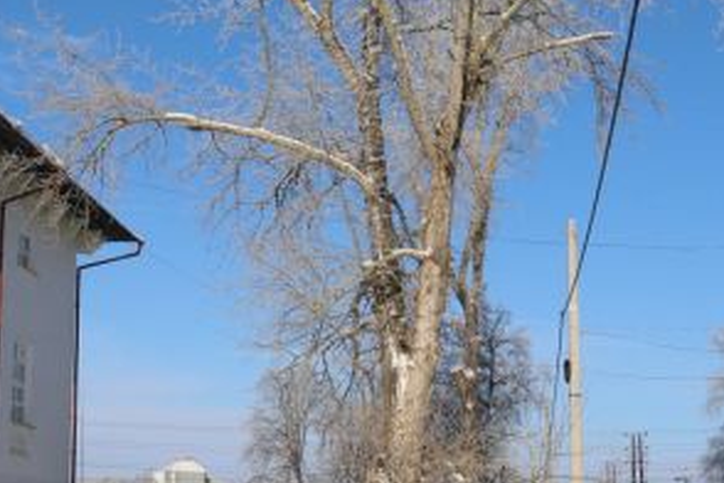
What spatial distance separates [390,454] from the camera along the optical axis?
2223cm

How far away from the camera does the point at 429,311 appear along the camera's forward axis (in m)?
22.3

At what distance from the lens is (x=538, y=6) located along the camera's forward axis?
24256 mm

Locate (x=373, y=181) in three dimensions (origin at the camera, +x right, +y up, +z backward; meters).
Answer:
(0.18, 0.96, -23.27)

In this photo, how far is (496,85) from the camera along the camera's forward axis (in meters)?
26.1

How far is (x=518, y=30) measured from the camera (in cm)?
2535

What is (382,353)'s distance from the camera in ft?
76.8

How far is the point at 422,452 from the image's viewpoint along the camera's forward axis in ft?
72.6

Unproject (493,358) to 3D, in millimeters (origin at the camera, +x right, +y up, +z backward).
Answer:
(5791, -5138, -63771)

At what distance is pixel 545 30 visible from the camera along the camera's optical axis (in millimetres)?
24958

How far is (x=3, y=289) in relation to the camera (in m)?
32.6

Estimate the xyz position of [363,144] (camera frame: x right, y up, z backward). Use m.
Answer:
(0.03, 1.57, -23.70)
